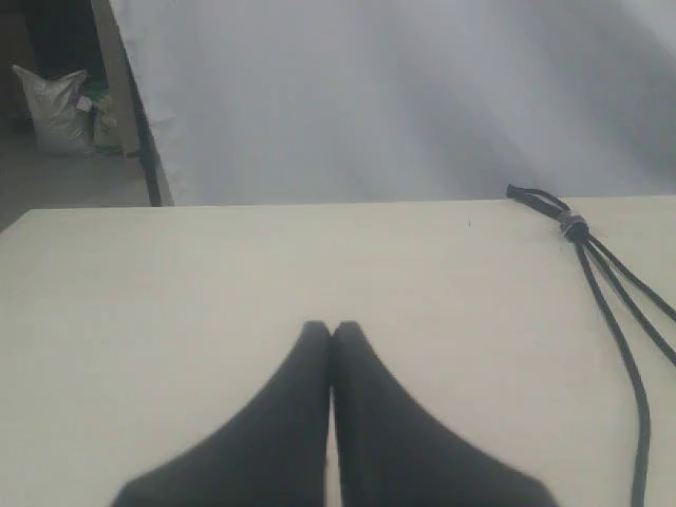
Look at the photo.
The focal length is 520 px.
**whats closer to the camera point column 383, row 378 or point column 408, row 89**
Point column 383, row 378, I think.

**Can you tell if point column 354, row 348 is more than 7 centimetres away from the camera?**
Yes.

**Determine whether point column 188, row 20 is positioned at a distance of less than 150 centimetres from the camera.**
Yes.

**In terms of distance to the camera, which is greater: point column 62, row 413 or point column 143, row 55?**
That would be point column 143, row 55.

